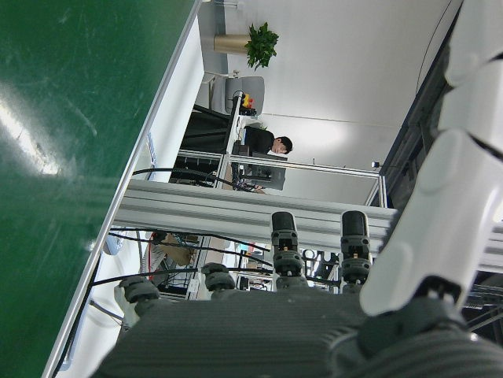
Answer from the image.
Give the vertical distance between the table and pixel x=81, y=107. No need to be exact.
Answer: 0 centimeters.
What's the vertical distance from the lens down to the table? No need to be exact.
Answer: 14 centimeters.
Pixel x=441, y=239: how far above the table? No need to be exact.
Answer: 18 centimeters.
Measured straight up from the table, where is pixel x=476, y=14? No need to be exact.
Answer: 19 centimeters.
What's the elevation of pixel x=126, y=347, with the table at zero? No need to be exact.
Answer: 11 centimeters.
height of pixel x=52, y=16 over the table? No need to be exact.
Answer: 0 centimeters.
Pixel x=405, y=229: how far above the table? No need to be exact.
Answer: 17 centimeters.
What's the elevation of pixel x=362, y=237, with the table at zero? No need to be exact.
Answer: 20 centimeters.
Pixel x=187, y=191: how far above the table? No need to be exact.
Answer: 2 centimeters.
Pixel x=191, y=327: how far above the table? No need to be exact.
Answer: 12 centimeters.
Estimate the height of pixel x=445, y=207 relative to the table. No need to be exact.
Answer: 18 centimeters.
